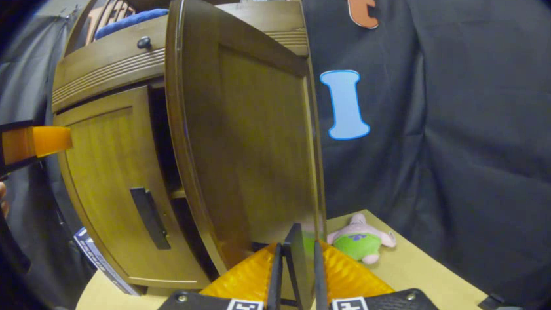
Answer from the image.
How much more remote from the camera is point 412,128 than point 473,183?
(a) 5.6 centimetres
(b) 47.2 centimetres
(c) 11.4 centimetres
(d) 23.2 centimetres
(d)
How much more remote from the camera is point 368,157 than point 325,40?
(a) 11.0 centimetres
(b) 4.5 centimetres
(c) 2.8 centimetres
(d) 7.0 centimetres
(a)
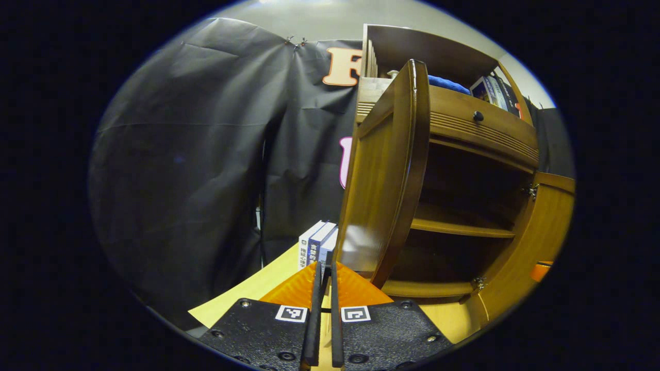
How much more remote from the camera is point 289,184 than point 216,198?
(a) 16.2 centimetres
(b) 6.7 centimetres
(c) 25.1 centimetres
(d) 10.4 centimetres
(c)
